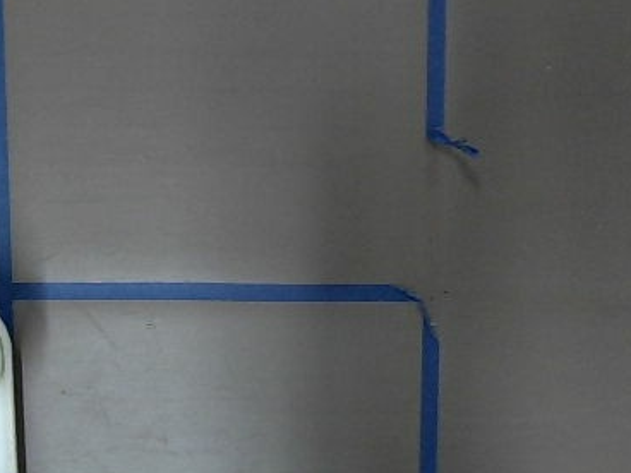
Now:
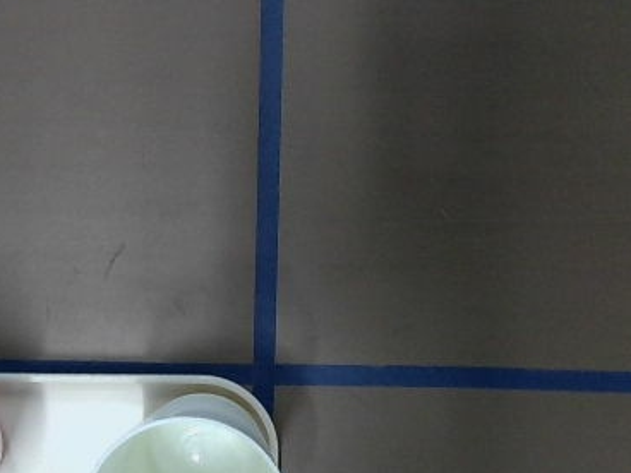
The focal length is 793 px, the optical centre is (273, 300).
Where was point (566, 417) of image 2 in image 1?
[256, 323]
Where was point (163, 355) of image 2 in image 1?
out of view
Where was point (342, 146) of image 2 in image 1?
[57, 100]
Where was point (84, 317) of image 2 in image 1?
out of view
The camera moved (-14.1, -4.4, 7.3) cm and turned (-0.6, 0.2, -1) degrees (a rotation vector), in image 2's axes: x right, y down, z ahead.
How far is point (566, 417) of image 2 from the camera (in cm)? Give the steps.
Match in image 1: (256, 323)
Lens distortion: small
Corrected for the turn = (256, 323) rotated by (0.6, -0.2, 1) degrees = (253, 314)
Parallax in x = 253 - 566 = -313 px
Pixels from centre = 253 - 273 = -20 px
Depth = (focal length × move right - pixels from centre × move ahead) / parallax = (793 × (-14.1) - (-20) × 7.3) / (-313) = (-11181.3 - (-146)) / (-313) = -11035.3 / (-313) = 35.3 cm
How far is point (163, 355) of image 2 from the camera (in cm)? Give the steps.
Match in image 1: out of view, so can't triangulate
Depth ≈ 34.7 cm
